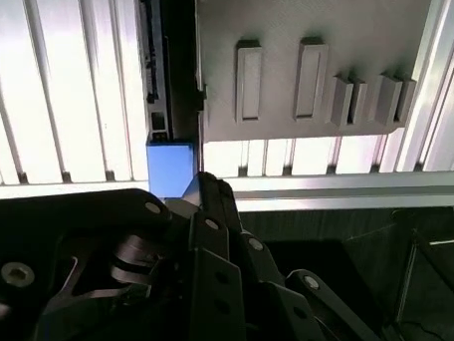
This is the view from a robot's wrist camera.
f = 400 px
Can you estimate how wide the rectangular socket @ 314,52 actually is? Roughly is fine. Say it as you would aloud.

Two centimetres.

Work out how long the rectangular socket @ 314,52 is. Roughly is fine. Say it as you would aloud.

Five centimetres.

